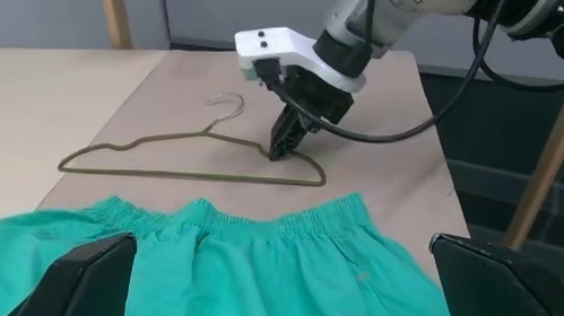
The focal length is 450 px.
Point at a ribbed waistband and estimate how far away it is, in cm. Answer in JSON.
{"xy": [343, 214], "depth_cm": 33.9}
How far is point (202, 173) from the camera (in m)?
0.440
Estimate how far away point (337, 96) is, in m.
0.395
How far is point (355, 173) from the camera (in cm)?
42.5
